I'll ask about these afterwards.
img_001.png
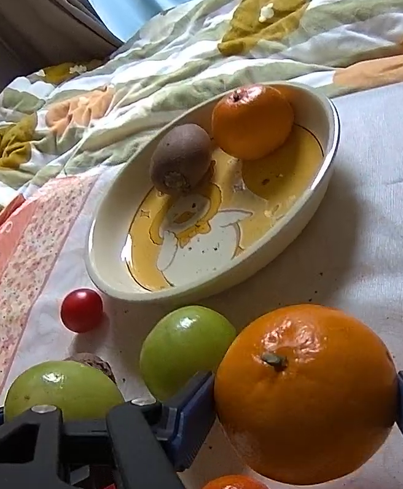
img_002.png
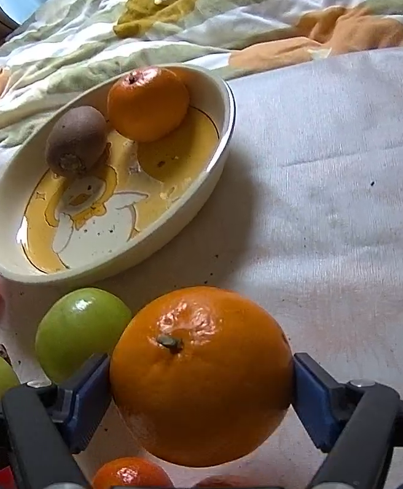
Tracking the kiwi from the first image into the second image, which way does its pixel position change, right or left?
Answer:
Left
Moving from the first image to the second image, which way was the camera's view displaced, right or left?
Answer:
Right
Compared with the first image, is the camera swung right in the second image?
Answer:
Yes
